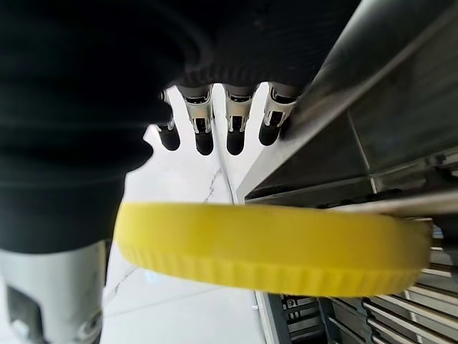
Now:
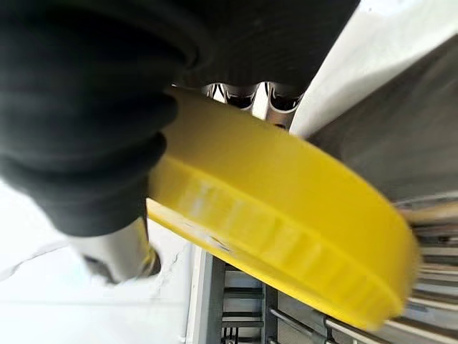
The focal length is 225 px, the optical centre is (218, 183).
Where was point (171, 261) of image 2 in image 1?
hidden
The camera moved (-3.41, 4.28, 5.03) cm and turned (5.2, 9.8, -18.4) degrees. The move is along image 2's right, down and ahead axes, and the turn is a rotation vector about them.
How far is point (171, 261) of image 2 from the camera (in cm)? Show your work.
Same point in image 1: hidden, so can't triangulate
Depth ~ 41.2 cm
